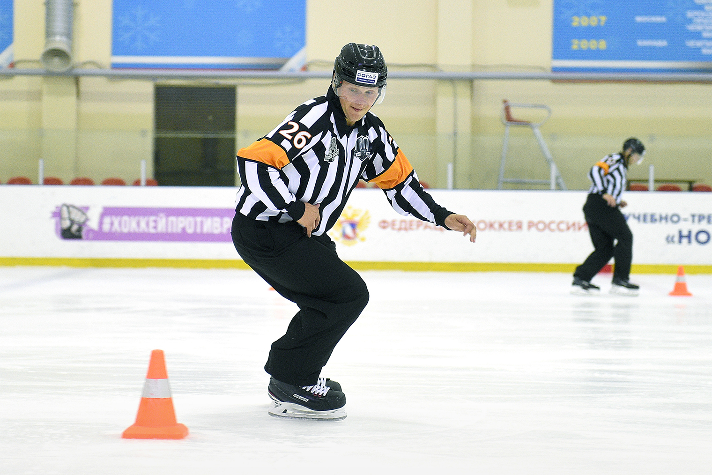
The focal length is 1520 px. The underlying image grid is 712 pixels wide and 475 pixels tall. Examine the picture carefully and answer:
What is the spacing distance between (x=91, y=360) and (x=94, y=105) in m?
17.9

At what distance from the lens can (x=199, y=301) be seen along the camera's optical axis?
38.7 feet

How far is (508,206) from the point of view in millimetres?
18266

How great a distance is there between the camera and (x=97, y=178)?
19094 mm

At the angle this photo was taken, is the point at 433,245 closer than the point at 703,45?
Yes

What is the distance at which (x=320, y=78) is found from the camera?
78.8 feet

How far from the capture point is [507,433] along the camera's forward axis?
466 cm

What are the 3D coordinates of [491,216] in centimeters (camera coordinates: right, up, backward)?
(162, 26, -1827)

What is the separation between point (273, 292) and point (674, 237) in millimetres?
6616

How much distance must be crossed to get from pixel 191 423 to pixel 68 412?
502 mm

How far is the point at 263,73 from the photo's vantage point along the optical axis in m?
23.7

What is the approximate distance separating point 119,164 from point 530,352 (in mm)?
12406

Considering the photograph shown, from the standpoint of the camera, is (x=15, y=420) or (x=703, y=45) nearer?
(x=15, y=420)

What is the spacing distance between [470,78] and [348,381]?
17.8 metres

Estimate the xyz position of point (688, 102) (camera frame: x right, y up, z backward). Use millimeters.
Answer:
(5302, 2149, -24281)

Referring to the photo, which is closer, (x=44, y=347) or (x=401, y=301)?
(x=44, y=347)

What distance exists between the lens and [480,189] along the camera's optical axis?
61.1ft

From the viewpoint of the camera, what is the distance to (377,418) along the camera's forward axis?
500 centimetres

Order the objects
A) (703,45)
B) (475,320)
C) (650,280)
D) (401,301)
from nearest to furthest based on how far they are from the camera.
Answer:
(475,320) → (401,301) → (650,280) → (703,45)

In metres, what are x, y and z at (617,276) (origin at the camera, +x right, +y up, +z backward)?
(2.32, -0.35, -13.51)

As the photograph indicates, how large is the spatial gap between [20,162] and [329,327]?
14.7m

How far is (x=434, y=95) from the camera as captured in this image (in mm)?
24281

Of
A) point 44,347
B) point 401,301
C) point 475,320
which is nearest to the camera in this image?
point 44,347
